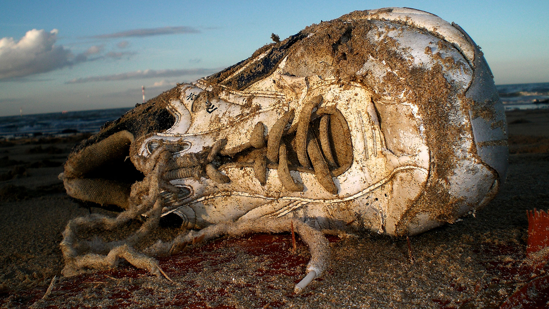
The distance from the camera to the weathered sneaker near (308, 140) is 25 cm.
